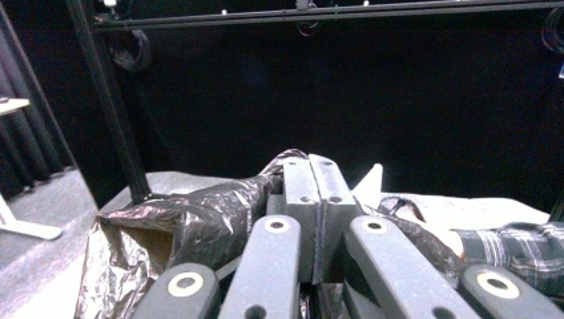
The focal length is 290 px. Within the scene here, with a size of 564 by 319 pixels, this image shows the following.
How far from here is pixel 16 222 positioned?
169.0cm

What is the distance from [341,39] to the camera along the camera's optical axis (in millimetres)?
1201

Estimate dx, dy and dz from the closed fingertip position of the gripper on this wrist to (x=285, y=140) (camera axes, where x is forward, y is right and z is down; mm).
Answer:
(1369, 7, -107)

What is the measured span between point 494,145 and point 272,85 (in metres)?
1.023

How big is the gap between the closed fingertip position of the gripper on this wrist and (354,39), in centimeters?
122.4

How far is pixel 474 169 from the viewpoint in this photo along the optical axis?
1.322 m

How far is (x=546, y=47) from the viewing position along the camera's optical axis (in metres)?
1.050

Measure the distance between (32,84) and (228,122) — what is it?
1.670 m

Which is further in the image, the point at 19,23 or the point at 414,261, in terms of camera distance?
the point at 19,23

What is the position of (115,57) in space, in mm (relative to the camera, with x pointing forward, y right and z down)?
(1471, -858, -523)

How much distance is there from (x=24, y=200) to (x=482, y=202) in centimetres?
282.2

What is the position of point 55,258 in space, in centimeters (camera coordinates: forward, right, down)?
(145.3, -115.2, 50.2)

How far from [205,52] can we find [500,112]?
4.339ft

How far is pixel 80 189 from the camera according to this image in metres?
2.066

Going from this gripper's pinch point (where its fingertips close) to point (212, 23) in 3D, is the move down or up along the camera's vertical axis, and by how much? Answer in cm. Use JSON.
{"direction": "up", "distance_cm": 55.7}

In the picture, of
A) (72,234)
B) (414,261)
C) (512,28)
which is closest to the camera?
(414,261)

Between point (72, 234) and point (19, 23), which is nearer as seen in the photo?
point (19, 23)

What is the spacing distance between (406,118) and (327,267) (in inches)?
52.70

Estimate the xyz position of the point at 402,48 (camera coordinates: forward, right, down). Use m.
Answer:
(1.164, 0.487, -0.451)

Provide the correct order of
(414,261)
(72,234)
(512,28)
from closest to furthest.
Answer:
(414,261), (512,28), (72,234)

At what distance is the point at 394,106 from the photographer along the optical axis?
1277 mm

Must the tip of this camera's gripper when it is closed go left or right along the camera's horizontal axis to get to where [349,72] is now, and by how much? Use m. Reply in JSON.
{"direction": "right", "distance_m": 0.282}

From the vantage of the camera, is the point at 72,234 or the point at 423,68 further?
the point at 72,234

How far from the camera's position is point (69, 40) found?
126.8 cm

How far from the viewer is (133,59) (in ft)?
4.795

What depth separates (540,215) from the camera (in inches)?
49.80

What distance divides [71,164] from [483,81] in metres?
2.868
